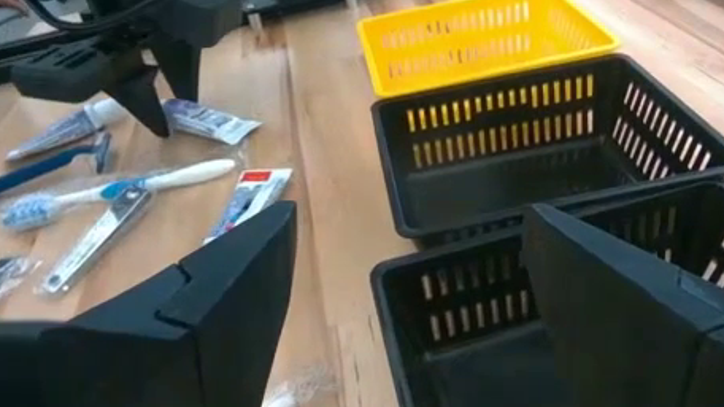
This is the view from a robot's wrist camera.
Along where the gripper points, the separation between its tips and the black baskets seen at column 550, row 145 is 21 cm.
Relative to the jaws, the side-to-side position of the black baskets is 10 cm right.
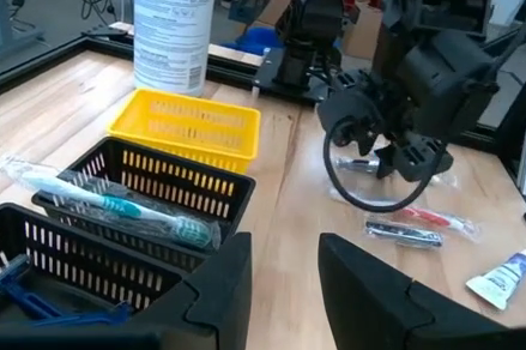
Along where the gripper points, the separation between its tips and the blue razor seen at column 22, row 296 is 14 cm.
Relative to the jaws, the side-to-side position of the teal toothbrush seen at column 125, row 206 is 12 cm left.
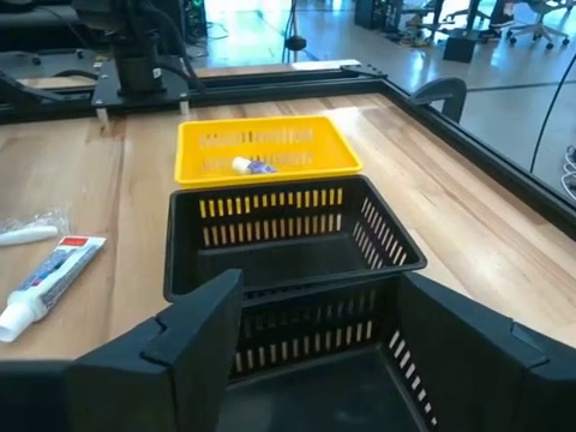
Along where the gripper points, the separation between its tips and the black basket seen at column 271, row 240 is 20 cm.
Relative to the jaws, the side-to-side position of the black basket seen at column 271, row 240 is 3 cm left.
